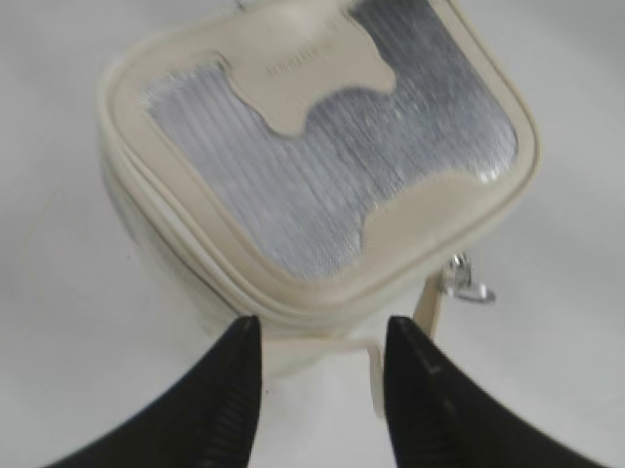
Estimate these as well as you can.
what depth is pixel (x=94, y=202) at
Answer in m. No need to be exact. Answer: About 0.30 m.
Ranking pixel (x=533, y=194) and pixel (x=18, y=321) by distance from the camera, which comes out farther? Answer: Pixel (x=533, y=194).
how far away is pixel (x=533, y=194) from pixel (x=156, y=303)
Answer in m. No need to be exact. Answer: About 0.28 m.
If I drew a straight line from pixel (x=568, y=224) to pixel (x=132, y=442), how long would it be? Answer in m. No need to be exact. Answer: About 0.36 m.
